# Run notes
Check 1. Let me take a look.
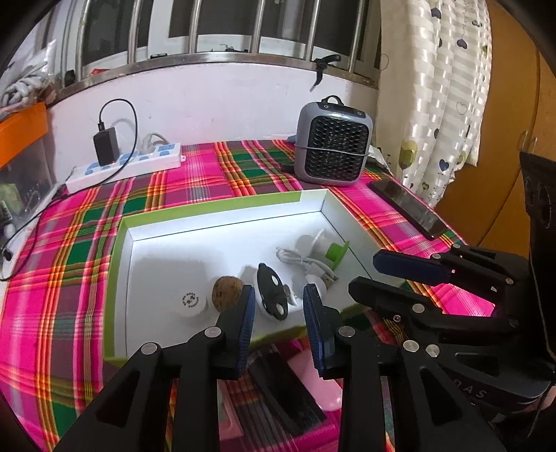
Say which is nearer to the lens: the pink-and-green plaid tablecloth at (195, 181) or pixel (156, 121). the pink-and-green plaid tablecloth at (195, 181)
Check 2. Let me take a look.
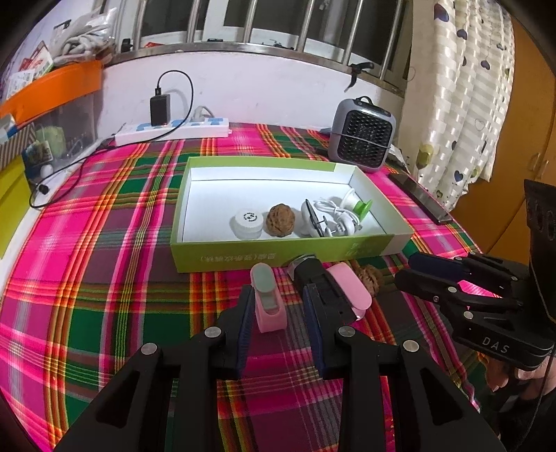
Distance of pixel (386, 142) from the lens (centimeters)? 33.0cm
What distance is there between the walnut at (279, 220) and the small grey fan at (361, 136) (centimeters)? 26.0cm
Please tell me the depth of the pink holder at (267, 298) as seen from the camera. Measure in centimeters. 13.8cm
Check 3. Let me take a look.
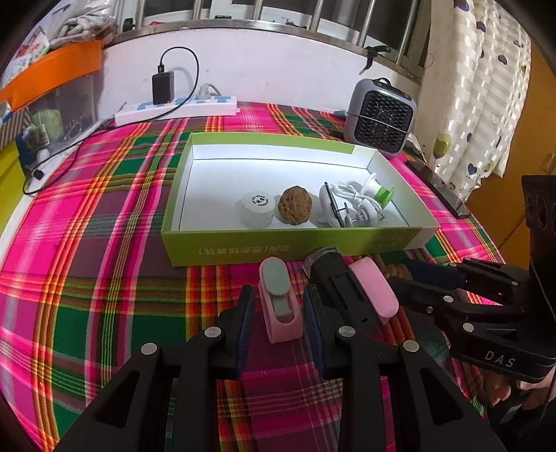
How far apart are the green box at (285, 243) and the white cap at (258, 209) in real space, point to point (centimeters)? 3.8cm
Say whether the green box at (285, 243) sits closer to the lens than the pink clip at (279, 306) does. no
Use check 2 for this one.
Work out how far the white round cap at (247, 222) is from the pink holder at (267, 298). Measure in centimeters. 7.6cm
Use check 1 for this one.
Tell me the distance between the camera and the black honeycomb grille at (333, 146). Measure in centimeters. 28.8cm
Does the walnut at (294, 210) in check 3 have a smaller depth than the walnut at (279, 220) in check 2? yes
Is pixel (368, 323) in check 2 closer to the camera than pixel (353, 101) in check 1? yes
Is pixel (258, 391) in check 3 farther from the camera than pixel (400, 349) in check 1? yes
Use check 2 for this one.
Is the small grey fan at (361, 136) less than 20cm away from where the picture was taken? no
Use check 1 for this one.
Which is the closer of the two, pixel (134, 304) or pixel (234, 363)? pixel (234, 363)
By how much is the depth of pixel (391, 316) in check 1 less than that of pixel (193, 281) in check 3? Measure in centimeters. 3.1cm
